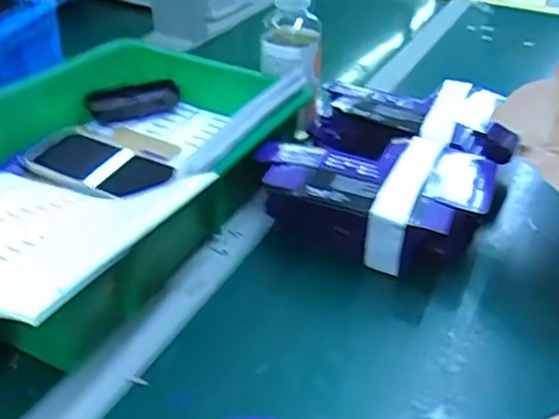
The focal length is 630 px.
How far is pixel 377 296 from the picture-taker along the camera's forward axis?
547mm

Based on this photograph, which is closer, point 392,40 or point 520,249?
point 520,249

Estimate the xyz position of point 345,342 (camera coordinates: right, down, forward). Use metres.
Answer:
(0.053, 0.108, 0.508)

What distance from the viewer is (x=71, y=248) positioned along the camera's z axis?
46.6cm

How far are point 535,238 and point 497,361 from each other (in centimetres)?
19.0

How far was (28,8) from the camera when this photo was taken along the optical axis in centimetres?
75.3

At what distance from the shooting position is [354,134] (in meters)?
0.69

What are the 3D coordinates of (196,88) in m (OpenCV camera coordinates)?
(-0.104, -0.153, 0.799)

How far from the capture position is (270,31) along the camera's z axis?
2.448 feet

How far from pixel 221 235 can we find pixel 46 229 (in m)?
0.17

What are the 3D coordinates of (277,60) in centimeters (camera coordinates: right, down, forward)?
(-0.2, -17.4, 73.4)

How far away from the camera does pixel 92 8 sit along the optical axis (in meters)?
1.23

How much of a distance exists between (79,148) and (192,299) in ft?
0.86

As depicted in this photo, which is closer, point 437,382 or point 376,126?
point 437,382

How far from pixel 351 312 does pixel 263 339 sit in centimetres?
8.5

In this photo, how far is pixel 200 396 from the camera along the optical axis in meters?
0.46

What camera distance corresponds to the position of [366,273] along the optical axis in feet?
1.87

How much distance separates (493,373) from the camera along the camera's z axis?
19.19 inches

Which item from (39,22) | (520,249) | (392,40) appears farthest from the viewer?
(392,40)

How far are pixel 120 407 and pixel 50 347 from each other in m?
0.07

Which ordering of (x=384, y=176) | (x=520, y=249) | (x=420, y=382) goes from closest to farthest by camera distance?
1. (x=420, y=382)
2. (x=384, y=176)
3. (x=520, y=249)

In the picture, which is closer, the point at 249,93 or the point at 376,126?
the point at 376,126

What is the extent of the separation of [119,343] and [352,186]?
0.24 metres
